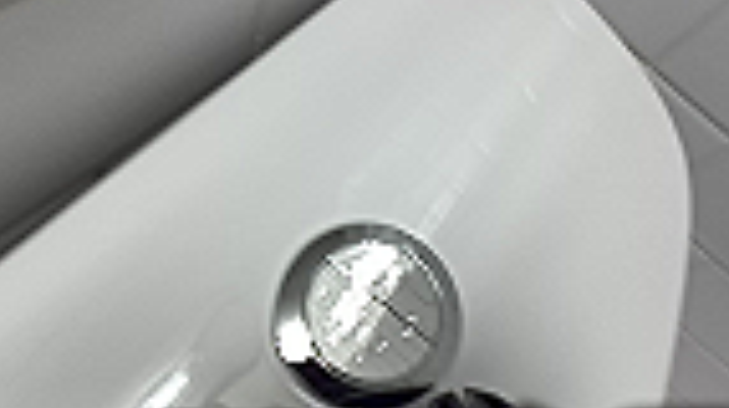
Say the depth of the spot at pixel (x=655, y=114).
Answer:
8.6 inches
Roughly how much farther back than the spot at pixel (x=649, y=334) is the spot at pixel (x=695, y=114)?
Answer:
5.0 inches
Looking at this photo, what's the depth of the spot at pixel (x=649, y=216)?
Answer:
7.5 inches
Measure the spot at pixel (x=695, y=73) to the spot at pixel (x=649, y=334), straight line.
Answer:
7.8 inches
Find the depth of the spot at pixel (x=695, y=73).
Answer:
11.0 inches
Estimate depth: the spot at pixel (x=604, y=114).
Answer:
8.4 inches
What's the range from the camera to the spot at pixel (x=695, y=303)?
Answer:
14.9 inches
